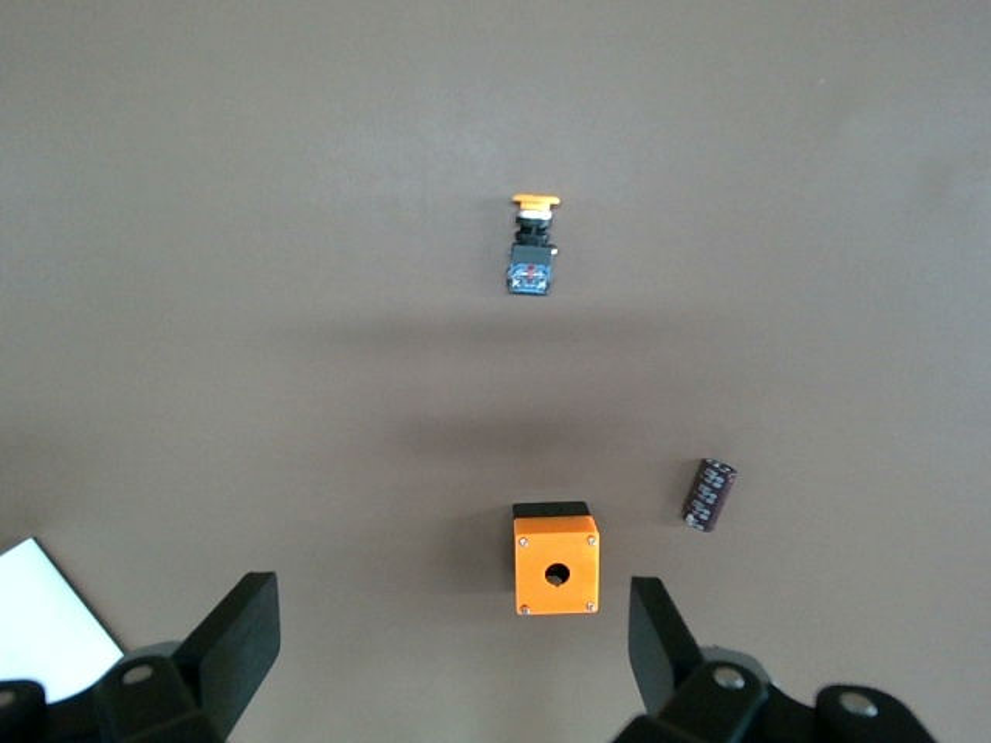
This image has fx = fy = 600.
the orange-yellow-capped button left-right relation to gripper = right
lateral move to align with the dark capacitor = right by 21cm
axial distance tip to the orange-yellow-capped button = 34cm
the orange-yellow-capped button height off gripper centerline, wrist view = up by 12cm
fingertip approach distance the dark capacitor = 37cm
